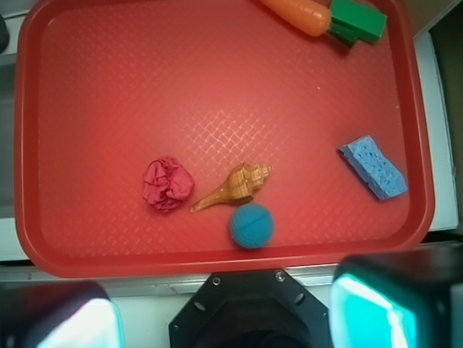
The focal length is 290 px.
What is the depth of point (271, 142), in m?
0.280
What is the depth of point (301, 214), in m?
0.276
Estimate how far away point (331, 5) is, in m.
0.267
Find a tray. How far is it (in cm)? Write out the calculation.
Location: (138, 72)
Edge pixels: (16, 132), (424, 117)
Span in pixels = √((424 - 16)² + (132 - 117)²) = 408 px
Real span ≈ 39.1 cm
Distance = focal length × real span / span in pixels = 290 × 39.1 / 408 = 27.8 cm
